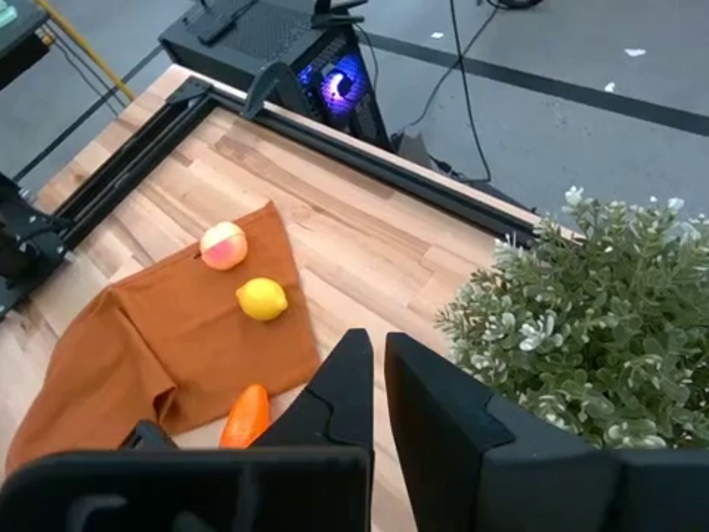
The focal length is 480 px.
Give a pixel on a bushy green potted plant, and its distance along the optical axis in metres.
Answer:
(635, 325), 0.214 metres

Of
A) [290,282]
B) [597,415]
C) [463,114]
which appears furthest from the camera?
[463,114]

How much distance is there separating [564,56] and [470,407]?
1.924m

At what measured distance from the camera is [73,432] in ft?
1.603

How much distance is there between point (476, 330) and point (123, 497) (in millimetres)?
242

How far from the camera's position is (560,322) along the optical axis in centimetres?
22.8

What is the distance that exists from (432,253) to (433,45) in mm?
1705

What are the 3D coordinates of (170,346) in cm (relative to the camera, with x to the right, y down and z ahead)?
(-20.2, 8.8, 51.5)

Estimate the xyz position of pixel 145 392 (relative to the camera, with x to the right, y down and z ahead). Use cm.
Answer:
(-22.0, 13.3, 49.0)

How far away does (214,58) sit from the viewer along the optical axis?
1125mm

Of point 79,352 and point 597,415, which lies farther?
point 79,352

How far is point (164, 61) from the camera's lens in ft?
8.481

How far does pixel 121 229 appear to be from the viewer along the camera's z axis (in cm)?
64.4

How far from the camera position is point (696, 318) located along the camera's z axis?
210mm

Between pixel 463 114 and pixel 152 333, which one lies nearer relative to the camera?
pixel 152 333

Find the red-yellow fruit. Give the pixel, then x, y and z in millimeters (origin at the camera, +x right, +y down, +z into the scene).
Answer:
(223, 246), at (-145, -22, 524)

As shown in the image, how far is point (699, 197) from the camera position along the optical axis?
4.350ft

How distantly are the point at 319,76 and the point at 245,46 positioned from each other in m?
0.189

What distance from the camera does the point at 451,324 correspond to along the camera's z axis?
30.7 centimetres
